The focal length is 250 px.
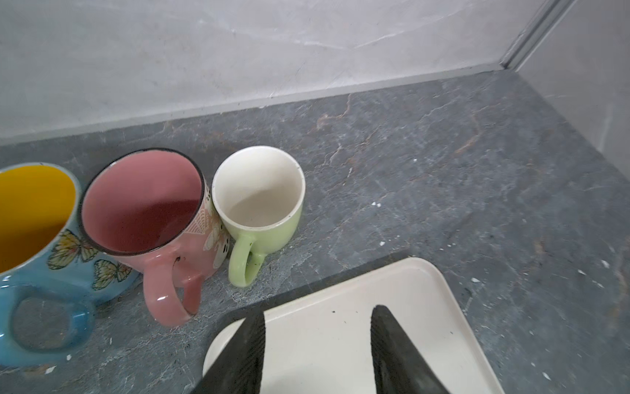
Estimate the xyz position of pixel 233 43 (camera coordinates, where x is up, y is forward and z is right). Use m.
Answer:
(0.207, 0.348, -0.118)

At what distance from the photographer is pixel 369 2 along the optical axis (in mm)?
363

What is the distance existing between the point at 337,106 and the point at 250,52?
0.160m

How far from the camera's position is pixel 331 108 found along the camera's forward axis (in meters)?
0.426

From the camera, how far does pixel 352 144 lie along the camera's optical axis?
1.291 feet

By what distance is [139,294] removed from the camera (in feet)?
0.881

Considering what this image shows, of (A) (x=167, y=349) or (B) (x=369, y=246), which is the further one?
(B) (x=369, y=246)

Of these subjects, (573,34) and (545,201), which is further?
(573,34)

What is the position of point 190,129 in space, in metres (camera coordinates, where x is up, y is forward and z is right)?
(0.096, 0.372, -0.188)

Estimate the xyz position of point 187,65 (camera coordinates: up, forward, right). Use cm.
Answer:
(17.9, 35.4, -18.5)

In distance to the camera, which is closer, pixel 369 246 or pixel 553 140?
pixel 369 246

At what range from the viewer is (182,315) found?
0.599 feet

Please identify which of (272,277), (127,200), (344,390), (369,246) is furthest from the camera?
(369,246)

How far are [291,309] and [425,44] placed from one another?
1.633 ft

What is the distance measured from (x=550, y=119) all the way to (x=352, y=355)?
1.872 feet

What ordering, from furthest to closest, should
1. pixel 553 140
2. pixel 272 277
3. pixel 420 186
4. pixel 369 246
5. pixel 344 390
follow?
pixel 553 140 → pixel 420 186 → pixel 369 246 → pixel 272 277 → pixel 344 390

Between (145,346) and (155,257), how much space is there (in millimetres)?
129

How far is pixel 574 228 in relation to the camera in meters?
0.365

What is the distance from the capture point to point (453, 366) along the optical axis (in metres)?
0.265

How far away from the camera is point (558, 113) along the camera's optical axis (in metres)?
0.495

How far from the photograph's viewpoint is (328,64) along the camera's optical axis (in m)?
0.429

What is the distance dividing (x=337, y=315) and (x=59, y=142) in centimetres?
42.3

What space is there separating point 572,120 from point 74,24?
0.866 metres
